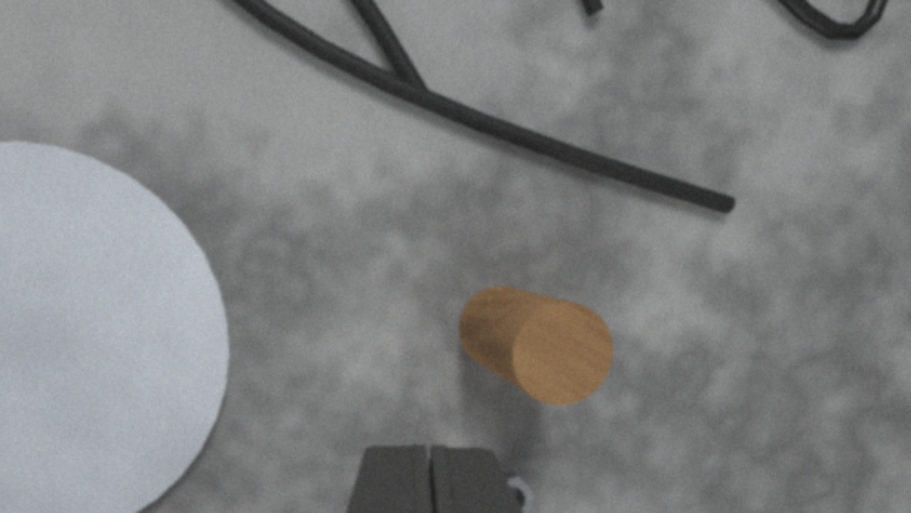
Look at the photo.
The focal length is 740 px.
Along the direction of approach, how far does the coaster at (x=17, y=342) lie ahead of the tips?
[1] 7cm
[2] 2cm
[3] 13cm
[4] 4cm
1
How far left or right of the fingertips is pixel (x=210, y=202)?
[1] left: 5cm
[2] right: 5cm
1
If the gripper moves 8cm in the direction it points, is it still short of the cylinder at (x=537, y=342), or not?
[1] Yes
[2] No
2
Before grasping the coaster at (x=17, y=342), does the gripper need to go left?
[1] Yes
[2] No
1
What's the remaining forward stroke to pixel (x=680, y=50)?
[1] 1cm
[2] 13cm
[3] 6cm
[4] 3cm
2
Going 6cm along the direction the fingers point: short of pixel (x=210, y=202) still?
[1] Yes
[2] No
1
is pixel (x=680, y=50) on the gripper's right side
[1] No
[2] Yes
2
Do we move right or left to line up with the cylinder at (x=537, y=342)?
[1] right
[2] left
1
